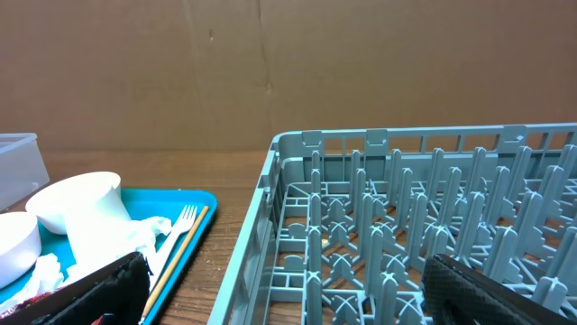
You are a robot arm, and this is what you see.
- finger-to-teal tray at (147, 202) gap: 44.3 cm.
